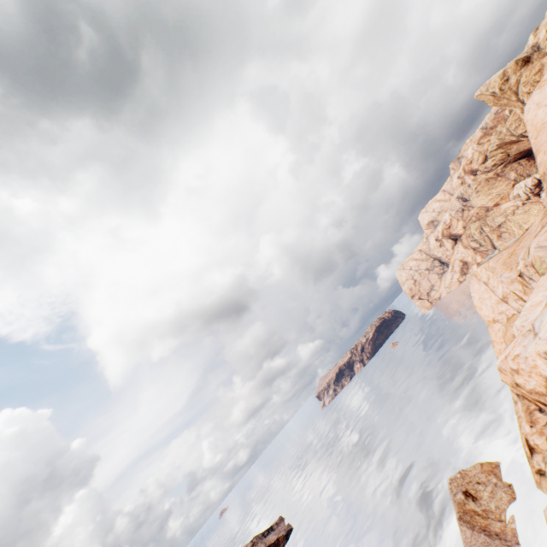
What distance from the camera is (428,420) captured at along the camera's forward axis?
63.7 metres

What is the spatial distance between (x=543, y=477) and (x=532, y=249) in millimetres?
27405

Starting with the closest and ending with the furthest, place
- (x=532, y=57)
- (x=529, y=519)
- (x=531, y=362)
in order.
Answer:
(x=531, y=362), (x=529, y=519), (x=532, y=57)

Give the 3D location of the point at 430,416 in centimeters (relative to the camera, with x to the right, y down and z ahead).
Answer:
(3681, 3360, 6419)

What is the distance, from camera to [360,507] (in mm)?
60812

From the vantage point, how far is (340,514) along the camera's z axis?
66.1m

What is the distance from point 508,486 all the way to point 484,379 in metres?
27.0

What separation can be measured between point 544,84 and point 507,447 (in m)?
45.4

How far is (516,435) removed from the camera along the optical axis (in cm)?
3912

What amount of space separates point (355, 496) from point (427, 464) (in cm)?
2541

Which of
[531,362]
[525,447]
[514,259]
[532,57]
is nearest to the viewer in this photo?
[531,362]

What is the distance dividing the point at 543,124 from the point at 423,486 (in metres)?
55.9

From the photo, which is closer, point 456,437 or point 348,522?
point 456,437

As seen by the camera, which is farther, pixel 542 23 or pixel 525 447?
pixel 542 23

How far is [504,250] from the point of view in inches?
1193

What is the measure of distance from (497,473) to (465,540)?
10.1m

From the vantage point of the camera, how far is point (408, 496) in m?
49.4

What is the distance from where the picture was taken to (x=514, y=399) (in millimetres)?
34969

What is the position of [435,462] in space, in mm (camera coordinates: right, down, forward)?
(29646, 34653, 50062)

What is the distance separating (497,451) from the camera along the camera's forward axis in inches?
1567

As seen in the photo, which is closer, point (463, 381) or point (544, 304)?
point (544, 304)

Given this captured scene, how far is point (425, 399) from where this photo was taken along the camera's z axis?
73438mm

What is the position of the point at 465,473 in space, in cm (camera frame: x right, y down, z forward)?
(2793, 2918, 3981)
